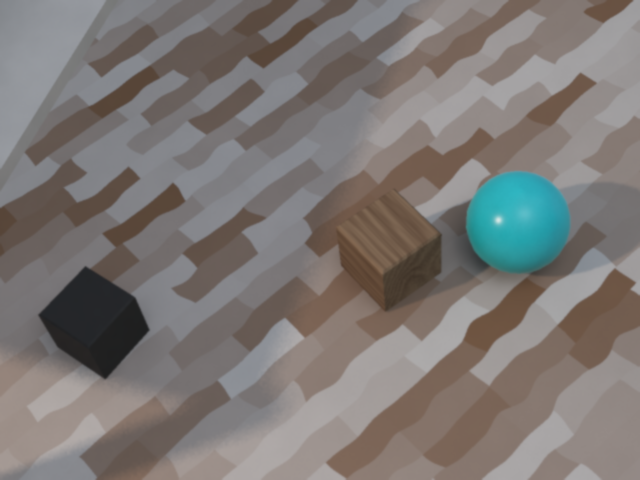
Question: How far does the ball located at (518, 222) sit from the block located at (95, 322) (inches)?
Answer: ~7.4 inches.

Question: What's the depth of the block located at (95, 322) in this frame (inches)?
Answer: ~17.8 inches.

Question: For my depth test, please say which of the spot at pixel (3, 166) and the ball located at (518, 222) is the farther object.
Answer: The spot at pixel (3, 166).

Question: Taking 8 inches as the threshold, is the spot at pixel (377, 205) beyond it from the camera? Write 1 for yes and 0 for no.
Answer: 1

